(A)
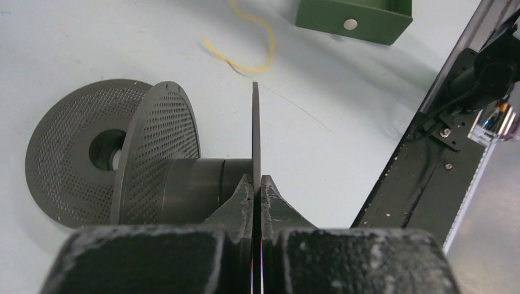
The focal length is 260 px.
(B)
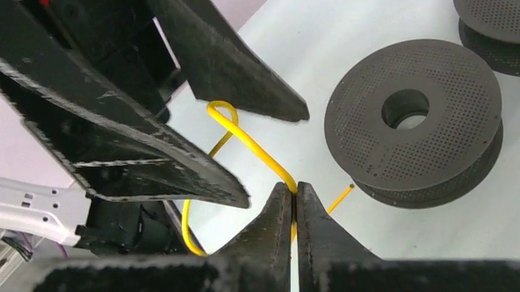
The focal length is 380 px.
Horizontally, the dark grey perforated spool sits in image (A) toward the left.
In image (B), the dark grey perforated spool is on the right.
